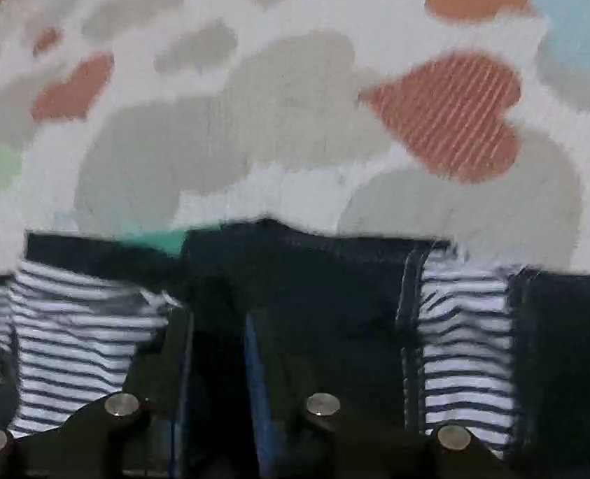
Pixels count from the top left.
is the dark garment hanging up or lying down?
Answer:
lying down
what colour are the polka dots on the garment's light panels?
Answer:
no polka dots, they're black and white stripes
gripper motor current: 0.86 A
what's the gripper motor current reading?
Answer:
0.86 A
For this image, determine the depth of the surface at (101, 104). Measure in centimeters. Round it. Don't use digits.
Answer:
Twenty-nine centimetres.
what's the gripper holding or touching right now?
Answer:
the jaws are right over the dark fabric, but it's hard to tell if they've got hold of it.
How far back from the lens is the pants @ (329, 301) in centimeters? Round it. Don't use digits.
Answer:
Sixteen centimetres.
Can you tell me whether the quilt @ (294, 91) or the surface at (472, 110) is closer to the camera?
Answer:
The surface at (472, 110).
